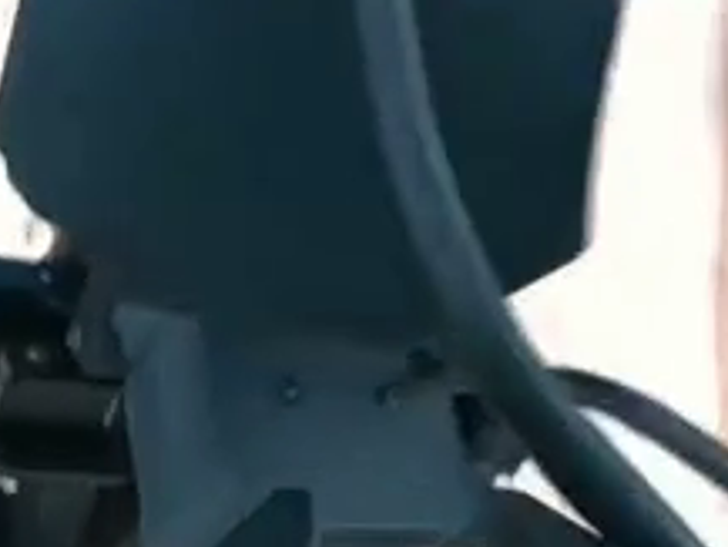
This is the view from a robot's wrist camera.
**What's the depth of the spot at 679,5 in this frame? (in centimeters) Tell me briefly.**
The spot at 679,5 has a depth from the camera of 50.1cm.

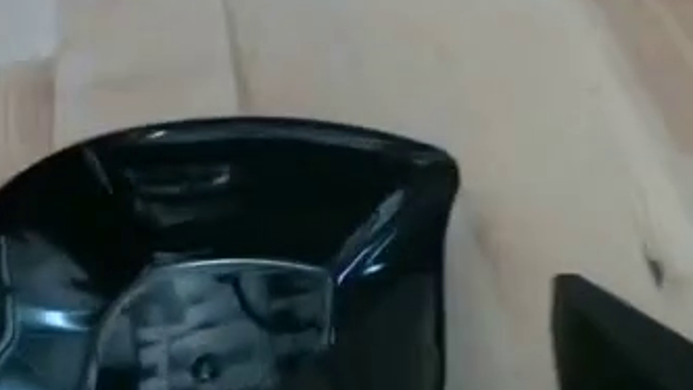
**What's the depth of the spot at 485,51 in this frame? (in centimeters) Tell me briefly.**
The spot at 485,51 has a depth from the camera of 16.6cm.

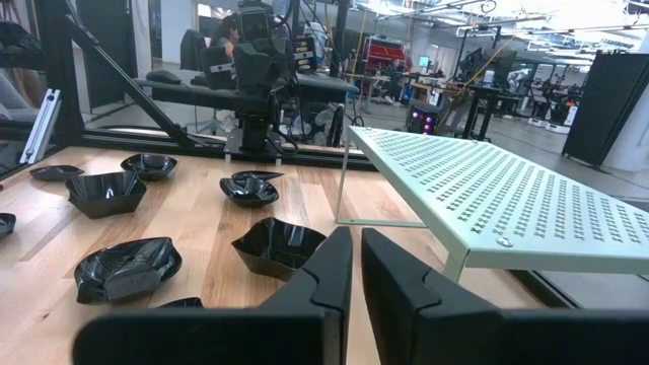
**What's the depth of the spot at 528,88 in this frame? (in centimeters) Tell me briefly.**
The spot at 528,88 has a depth from the camera of 459.4cm.

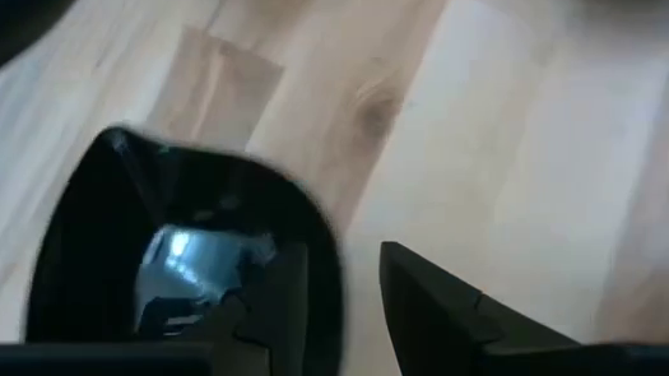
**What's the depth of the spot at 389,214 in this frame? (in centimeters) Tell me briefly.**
The spot at 389,214 has a depth from the camera of 14.2cm.

